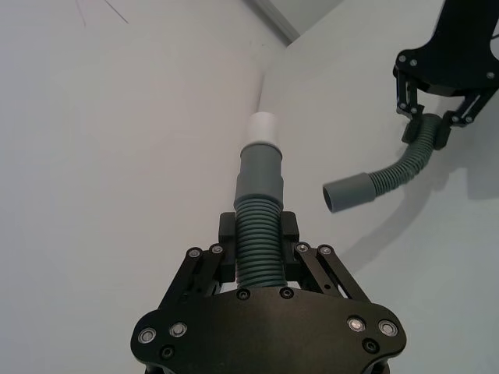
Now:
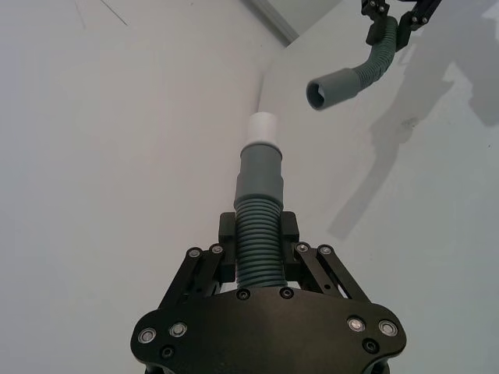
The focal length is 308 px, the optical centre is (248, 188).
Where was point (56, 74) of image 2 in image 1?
[56, 73]
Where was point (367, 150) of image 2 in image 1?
[368, 151]
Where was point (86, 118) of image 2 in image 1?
[86, 117]
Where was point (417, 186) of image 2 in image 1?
[418, 188]
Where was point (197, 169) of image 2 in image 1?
[197, 169]
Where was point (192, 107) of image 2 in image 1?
[192, 107]
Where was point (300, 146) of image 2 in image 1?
[301, 147]
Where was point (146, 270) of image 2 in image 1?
[146, 270]
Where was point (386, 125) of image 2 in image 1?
[387, 125]
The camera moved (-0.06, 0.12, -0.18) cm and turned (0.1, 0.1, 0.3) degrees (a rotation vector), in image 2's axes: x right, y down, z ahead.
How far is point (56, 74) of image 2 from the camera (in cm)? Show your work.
In image 1: (56, 73)
Lens distortion: small
Without the rotation = (56, 73) rotated by (-0.1, -0.1, -0.3) degrees = (55, 74)
Disparity in x = 55 - 56 = -1 px, too small to triangulate
Depth by eye ≈ 43.3 cm
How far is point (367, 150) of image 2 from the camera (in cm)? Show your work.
In image 1: (368, 151)
Lens distortion: small
Without the rotation = (368, 151) rotated by (-0.1, -0.1, -0.3) degrees = (367, 151)
Disparity in y = 151 - 150 = 1 px, too small to triangulate
Depth by eye ≈ 38.9 cm
